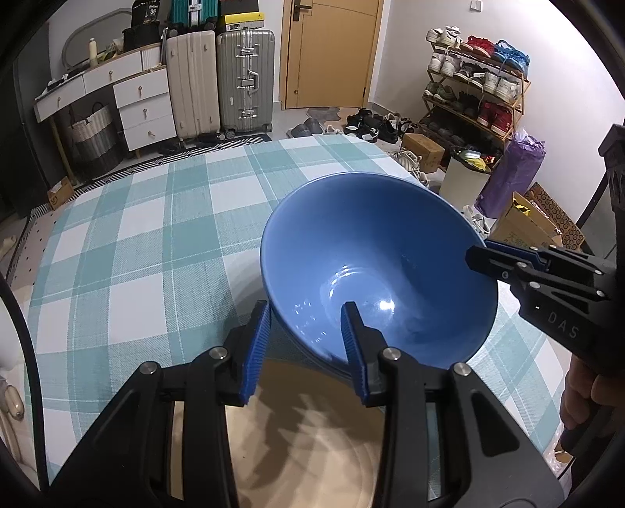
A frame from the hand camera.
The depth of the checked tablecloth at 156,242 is 31.2cm.
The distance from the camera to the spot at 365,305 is 22.4cm.
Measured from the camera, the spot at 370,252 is 24.2cm away.
